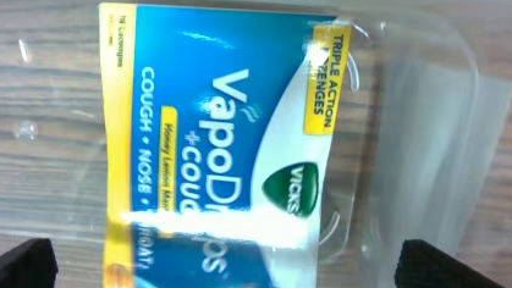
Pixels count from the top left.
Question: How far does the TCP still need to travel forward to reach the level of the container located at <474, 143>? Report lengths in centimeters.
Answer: 7.0 centimeters forward.

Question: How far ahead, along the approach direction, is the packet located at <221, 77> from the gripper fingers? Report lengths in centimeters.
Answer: I'd say 4.5 centimeters.

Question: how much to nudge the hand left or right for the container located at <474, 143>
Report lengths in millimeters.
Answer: About 103 millimeters to the right.

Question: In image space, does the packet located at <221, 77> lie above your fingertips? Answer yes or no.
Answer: Yes.

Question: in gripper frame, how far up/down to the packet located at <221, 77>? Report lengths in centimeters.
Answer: It's 3.1 centimeters up.

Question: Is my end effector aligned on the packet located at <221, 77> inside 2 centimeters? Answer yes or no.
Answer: No.

